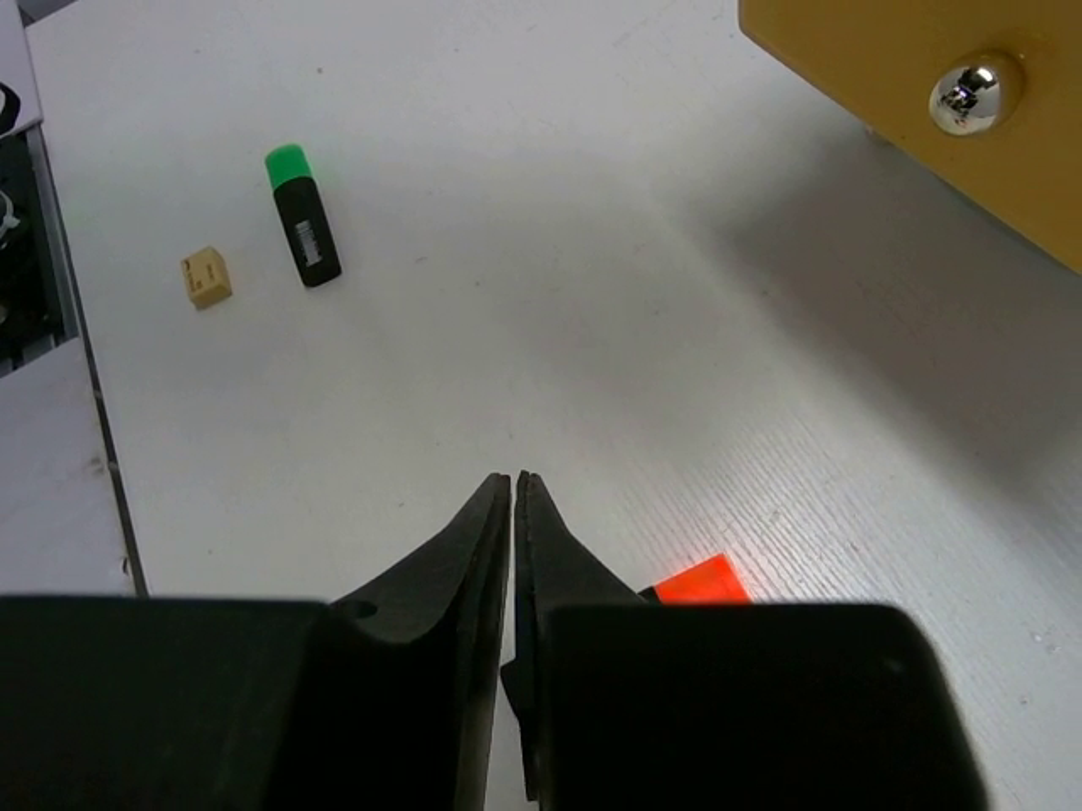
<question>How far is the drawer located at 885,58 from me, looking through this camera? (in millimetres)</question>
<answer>215 mm</answer>
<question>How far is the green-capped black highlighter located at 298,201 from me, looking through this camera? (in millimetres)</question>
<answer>397 mm</answer>
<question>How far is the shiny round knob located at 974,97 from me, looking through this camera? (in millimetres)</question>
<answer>182 mm</answer>
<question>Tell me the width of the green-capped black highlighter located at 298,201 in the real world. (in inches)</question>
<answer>1.0 in</answer>
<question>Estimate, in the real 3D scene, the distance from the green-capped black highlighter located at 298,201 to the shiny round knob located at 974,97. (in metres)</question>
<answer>0.345 m</answer>
